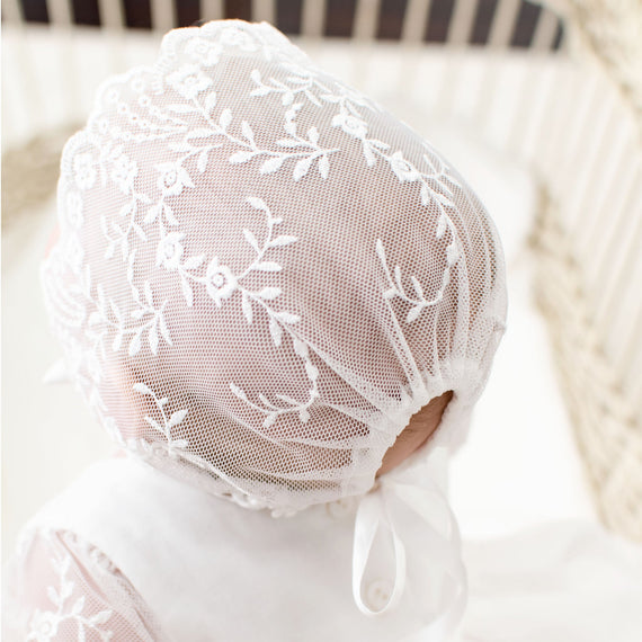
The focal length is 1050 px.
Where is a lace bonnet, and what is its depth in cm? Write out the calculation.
Location: (266, 272)
Edge pixels: (121, 76), (391, 444)
Apparent span = sqrt((391 - 121)^2 + (444 - 76)^2) = 456 px
Real span ≈ 15.5 cm
Depth = focal length * real span / apparent span = 1050 * 15.5 / 456 = 35.7 cm
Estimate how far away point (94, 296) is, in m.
0.365
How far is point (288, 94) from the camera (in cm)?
36.6
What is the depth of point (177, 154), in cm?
35.5
